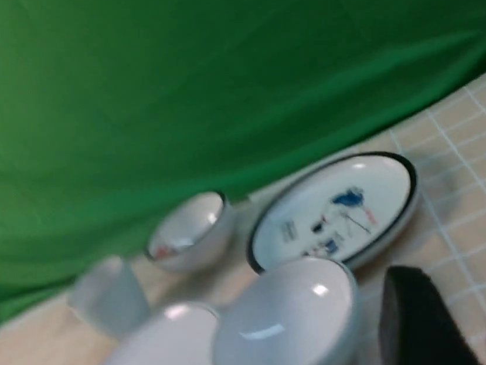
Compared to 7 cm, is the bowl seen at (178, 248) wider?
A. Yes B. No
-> A. Yes
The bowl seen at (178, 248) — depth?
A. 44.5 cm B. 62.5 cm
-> B. 62.5 cm
